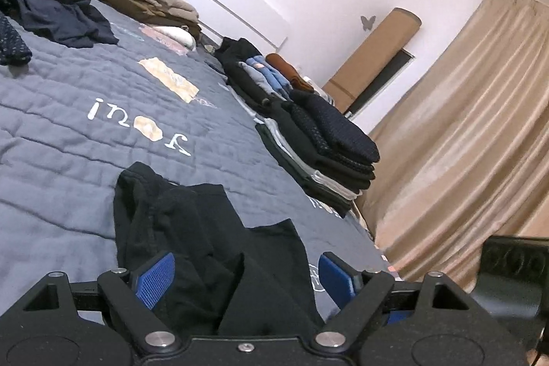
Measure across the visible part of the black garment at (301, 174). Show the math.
True span ≈ 37.2 cm
Endpoints: (260, 137), (345, 214)
Span in pixels = √((345 − 260)² + (214 − 137)²) = 115 px
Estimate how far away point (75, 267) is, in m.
0.21
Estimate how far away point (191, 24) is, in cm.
135.8
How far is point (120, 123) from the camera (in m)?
0.42
